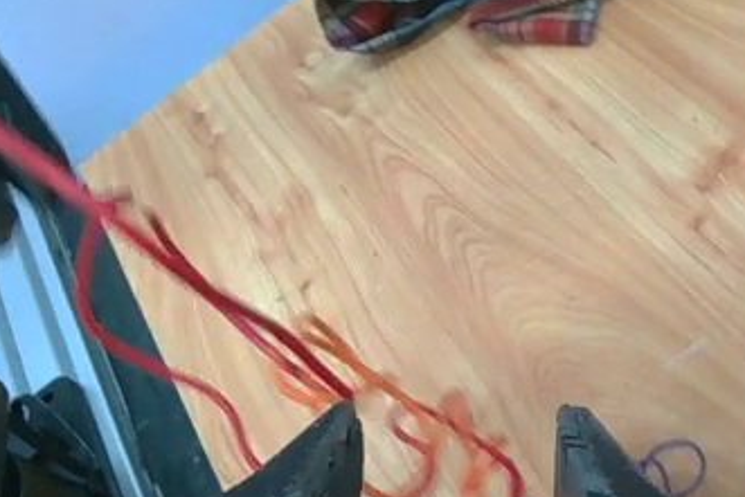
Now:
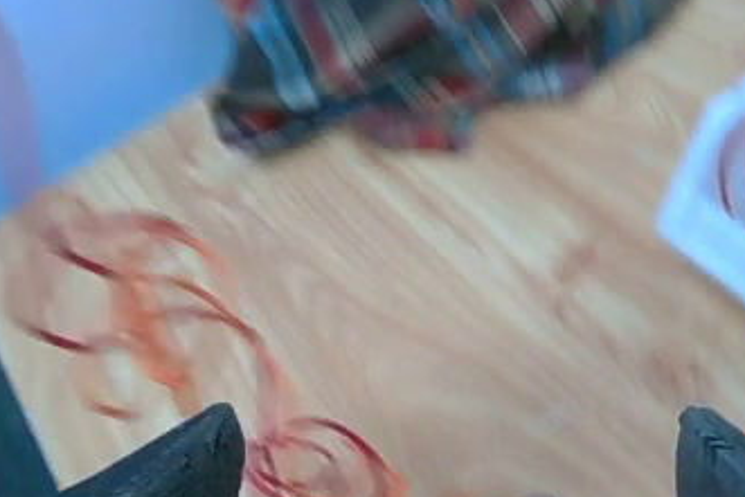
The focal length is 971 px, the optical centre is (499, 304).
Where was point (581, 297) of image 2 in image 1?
[724, 211]
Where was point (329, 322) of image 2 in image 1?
[449, 241]
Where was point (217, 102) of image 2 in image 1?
out of view
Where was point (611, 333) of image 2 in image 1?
out of view
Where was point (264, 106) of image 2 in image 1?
out of view
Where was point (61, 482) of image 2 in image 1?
[191, 411]
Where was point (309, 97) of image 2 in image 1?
out of view
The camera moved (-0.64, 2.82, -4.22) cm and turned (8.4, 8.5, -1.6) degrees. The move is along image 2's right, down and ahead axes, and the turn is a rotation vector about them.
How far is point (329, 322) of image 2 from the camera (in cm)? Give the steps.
In image 1: (449, 241)
Lens distortion: small
With the camera's turn undone = (449, 241) rotated by (-8.4, -8.5, 1.6) degrees = (302, 381)
Parallax in y = 381 − 322 = 59 px
Pixels from centre = 381 − 304 = 77 px
Depth = (focal length × move down − pixels from centre × move ahead) ÷ parallax = (971 × 2.82 − 77 × (-4.22)) ÷ 59 = (2738.22 − (-324.94)) ÷ 59 = 3063.16 ÷ 59 = 51.9 cm
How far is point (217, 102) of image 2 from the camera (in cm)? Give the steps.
In image 1: out of view, so can't triangulate
Depth by eye ≈ 60.1 cm
